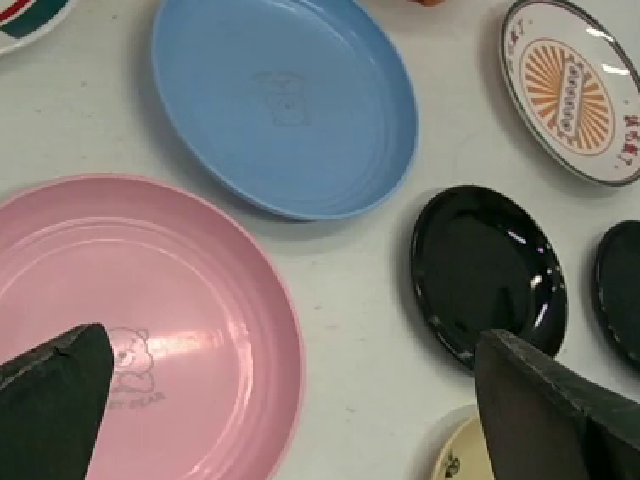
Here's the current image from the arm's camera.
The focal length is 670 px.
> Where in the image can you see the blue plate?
column 284, row 83
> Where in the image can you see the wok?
not visible
